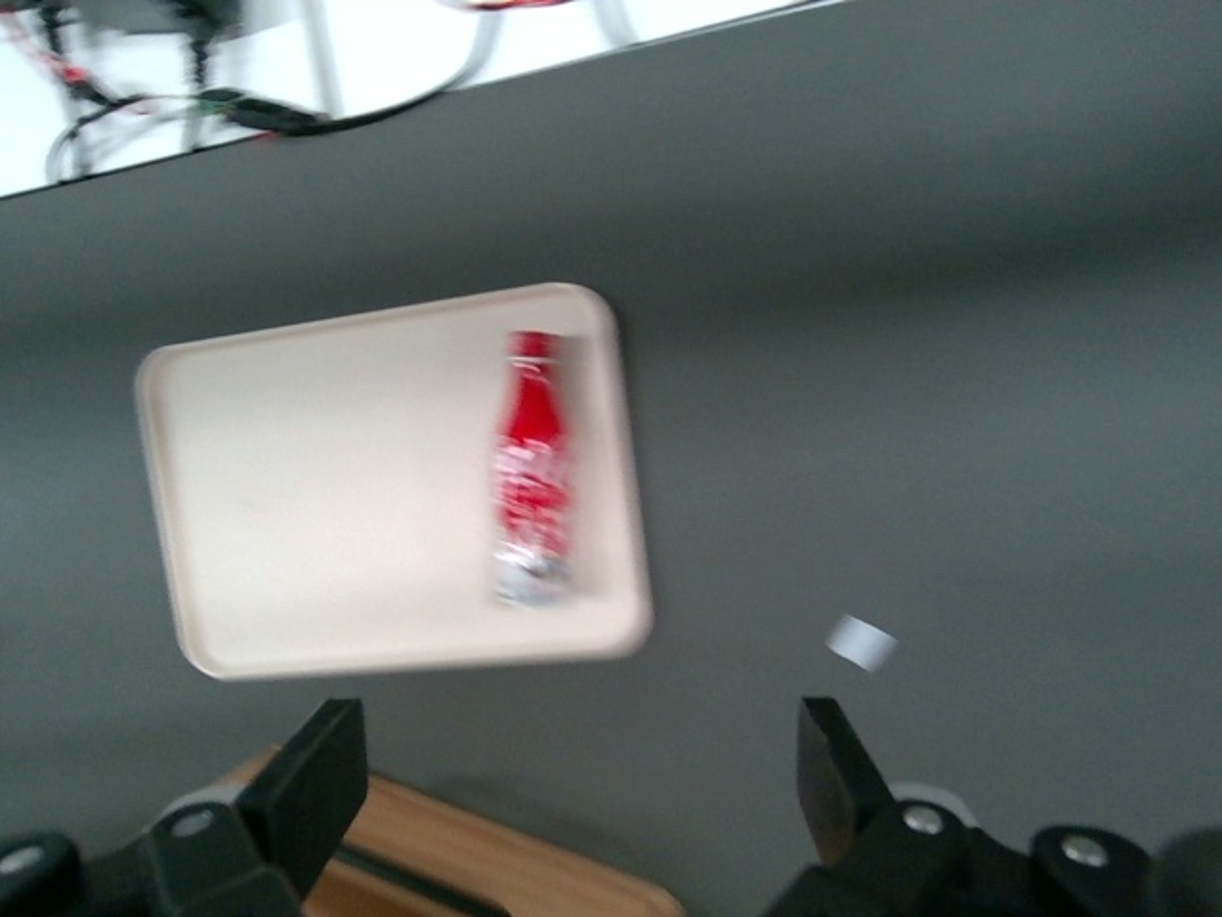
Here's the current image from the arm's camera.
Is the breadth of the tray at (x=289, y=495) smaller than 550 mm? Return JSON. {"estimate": true}
